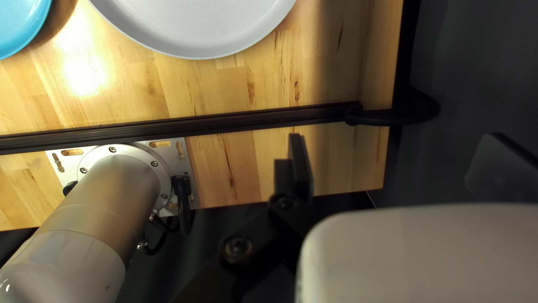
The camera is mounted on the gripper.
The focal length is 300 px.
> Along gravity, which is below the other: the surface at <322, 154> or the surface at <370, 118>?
surface at <322, 154>
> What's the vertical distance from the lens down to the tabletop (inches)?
14.6
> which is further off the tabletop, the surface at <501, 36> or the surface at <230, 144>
surface at <501, 36>
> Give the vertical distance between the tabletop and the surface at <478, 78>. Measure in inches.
1.2
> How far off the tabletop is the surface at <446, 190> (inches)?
1.3
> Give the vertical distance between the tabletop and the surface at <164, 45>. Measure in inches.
0.7
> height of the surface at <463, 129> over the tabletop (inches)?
1.2
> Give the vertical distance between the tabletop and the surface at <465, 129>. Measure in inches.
1.3
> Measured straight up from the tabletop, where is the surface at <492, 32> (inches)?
1.2
